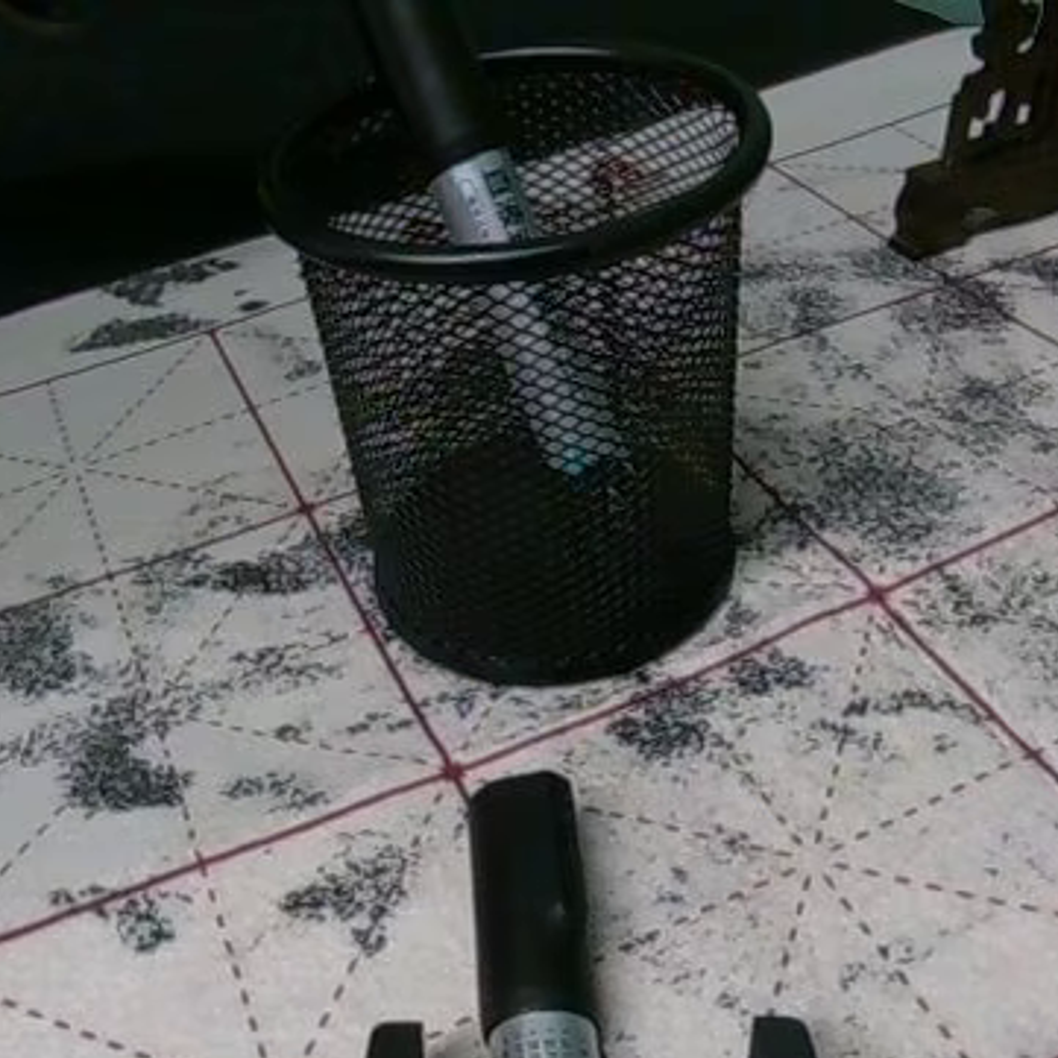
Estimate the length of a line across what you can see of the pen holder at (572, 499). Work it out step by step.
Actual size ~ 7.8 cm
Edges: (317, 330), (738, 364)
Size in pixels = sqrt((738 - 317)**2 + (364 - 330)**2) = 422 px
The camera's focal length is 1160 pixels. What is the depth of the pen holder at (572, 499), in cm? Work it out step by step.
Distance from the camera = focal length * actual size / size in pixels = 1160 * 7.8 / 422 = 21.4 cm
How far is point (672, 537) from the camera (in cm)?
23.0
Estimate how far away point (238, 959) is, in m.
0.204
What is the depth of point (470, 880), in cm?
21.1
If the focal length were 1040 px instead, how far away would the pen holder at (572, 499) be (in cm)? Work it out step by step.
Distance from the camera = focal length * actual size / size in pixels = 1040 * 7.8 / 422 = 19.2 cm
